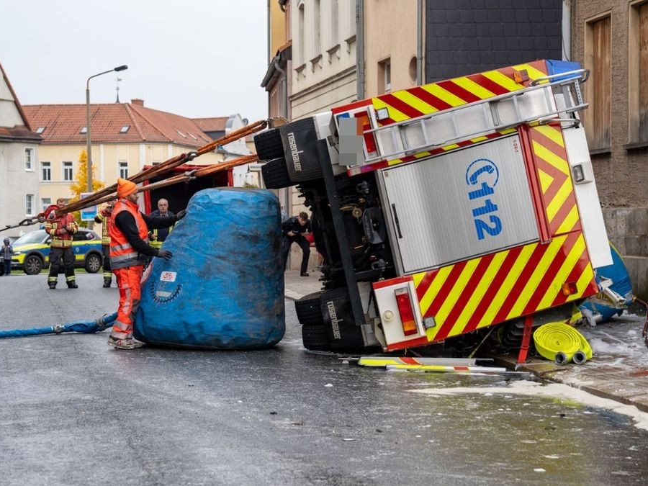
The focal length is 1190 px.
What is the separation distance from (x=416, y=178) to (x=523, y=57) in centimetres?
1196

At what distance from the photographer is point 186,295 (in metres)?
11.2

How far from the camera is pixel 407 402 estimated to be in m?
8.09

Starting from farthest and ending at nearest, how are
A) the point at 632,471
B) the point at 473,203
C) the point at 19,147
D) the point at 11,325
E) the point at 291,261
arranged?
the point at 19,147, the point at 291,261, the point at 11,325, the point at 473,203, the point at 632,471

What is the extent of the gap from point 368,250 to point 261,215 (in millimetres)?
1545

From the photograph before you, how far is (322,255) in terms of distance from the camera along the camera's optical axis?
11228mm

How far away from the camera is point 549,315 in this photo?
10.3 meters

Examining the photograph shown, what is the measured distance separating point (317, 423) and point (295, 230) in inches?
228

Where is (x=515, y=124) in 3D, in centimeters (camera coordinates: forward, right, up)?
(996, 161, 99)

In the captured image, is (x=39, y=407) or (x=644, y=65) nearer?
(x=39, y=407)

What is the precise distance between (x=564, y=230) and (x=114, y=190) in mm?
5826

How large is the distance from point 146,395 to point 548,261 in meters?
3.67

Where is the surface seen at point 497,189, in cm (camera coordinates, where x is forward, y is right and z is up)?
(1002, 146, 46)

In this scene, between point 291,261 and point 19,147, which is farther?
point 19,147

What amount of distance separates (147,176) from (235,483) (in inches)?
338

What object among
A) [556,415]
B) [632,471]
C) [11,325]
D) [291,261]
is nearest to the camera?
[632,471]

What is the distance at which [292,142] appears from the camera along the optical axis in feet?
33.6

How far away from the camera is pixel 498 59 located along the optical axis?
844 inches

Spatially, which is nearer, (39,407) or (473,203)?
(39,407)

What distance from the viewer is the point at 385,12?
24.3m

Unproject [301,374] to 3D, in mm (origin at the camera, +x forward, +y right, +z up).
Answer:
(9684, -185, -1067)

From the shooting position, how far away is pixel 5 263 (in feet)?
124

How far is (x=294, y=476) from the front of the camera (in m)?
5.71
